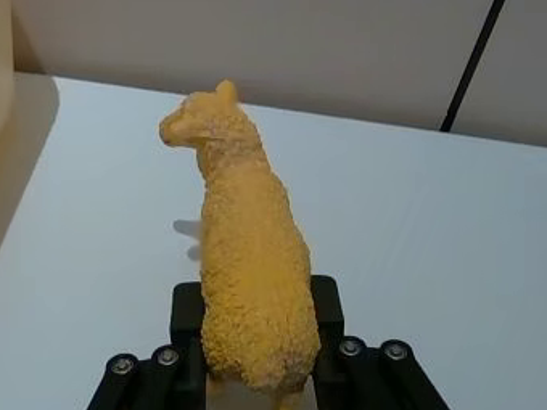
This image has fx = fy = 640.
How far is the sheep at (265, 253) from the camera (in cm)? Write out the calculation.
Physical size ≈ 2.8 cm
Edge pixels: (200, 265), (306, 246)
Apparent size = √((306 - 200)² + (265 - 246)²) = 108 px
Distance = focal length × physical size / apparent size = 640 × 2.8 / 108 = 16.6 cm
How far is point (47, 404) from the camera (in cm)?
17.4
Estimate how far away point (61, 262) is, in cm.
21.0
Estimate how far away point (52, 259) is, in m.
0.210
